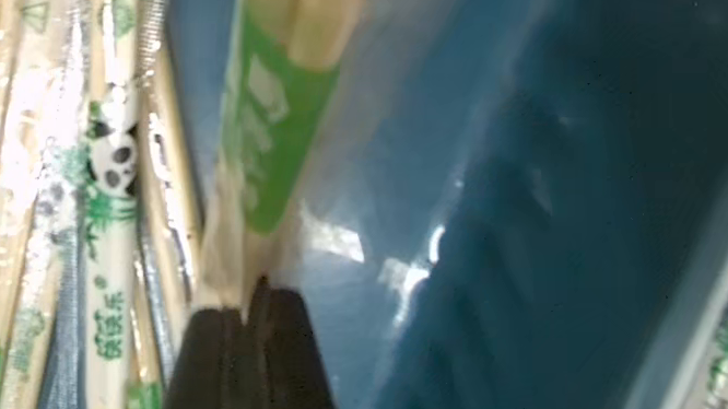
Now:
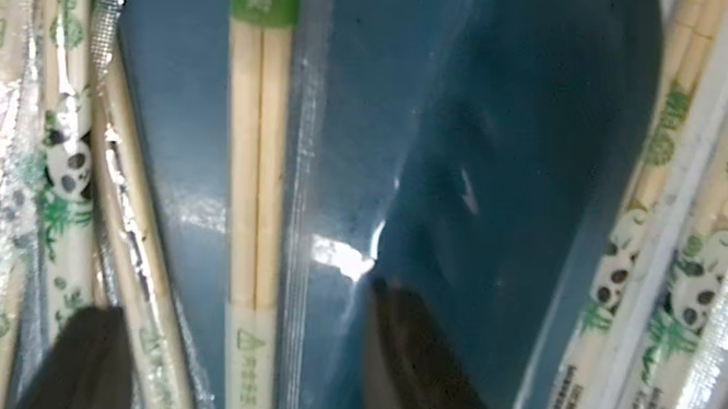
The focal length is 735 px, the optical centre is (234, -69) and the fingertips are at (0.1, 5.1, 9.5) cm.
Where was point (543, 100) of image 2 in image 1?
[636, 101]
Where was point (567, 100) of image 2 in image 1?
[671, 105]
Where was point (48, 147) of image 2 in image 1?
[92, 139]
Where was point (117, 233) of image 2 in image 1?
[160, 231]
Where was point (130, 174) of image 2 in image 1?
[175, 169]
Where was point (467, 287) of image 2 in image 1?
[544, 296]
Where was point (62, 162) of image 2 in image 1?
[106, 156]
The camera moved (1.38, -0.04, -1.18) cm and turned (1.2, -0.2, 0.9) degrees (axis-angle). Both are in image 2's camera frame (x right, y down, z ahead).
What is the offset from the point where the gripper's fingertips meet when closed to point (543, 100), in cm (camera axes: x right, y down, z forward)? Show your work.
In image 1: (636, 101)
Lens distortion: small
With the camera's turn undone = (636, 101) rotated by (-1.2, 0.2, -0.9) degrees = (644, 111)
Disparity in x = 644 − 543 = 101 px
Pixels from centre = 644 − 234 = 410 px
Depth = (focal length × move right − pixels from centre × move ahead) / disparity = (735 × 1.38 − 410 × (-1.18)) / 101 = (1014.3 − (-483.8)) / 101 = 1498.1 / 101 = 14.8 cm
Right of the camera ≈ 6.2 cm
Down from the camera ≈ 3.2 cm
Offset = (right, down, depth) − fingertips = (6.2, 3.2, 14.8) − (0.1, 5.1, 9.5) = (6.1, -1.9, 5.3) cm
Between the fingers? no
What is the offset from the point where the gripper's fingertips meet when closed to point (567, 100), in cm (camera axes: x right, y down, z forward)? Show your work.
In image 1: (671, 105)
Lens distortion: small
With the camera's turn undone = (671, 105) rotated by (-1.2, 0.2, -0.9) degrees = (680, 115)
Disparity in x = 680 − 567 = 113 px
Pixels from centre = 680 − 234 = 446 px
Depth = (focal length × move right − pixels from centre × move ahead) / disparity = (735 × 1.38 − 446 × (-1.18)) / 113 = (1014.3 − (-526.28)) / 113 = 1540.58 / 113 = 13.6 cm
Right of the camera ≈ 6.2 cm
Down from the camera ≈ 2.9 cm
Offset = (right, down, depth) − fingertips = (6.2, 2.9, 13.6) − (0.1, 5.1, 9.5) = (6.1, -2.2, 4.1) cm
Between the fingers? no
